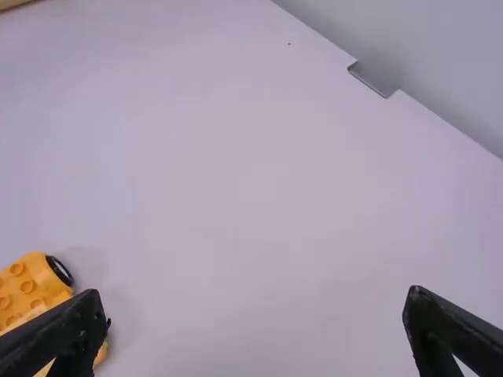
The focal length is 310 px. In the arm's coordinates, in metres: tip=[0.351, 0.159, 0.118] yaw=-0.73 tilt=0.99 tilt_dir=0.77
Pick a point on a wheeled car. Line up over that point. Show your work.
Wheeled car: pixel (31, 287)
Spot straight below the gripper: (232, 344)
Error right in the image ≈ -0.135 m
Error up in the image ≈ 0.029 m
Image right, in the arm's axes = (cos(yaw), sin(yaw)) = (cos(-0.73), sin(-0.73)) = (0.745, -0.667)
Image up, in the arm's axes = (-sin(yaw), cos(yaw)) = (0.667, 0.745)
Move = error right × image right + error up × image up = -0.135 × (0.745, -0.667) + 0.029 × (0.667, 0.745) = (-0.081, 0.112) m
New position = tip + move = (0.351, 0.159) + (-0.081, 0.112) = (0.270, 0.271) m
Length of the move = √((-0.081)² + 0.112²) = 0.138 m
Lined up already (within 0.02 m)? 0.138 ≥ 0.02, so no
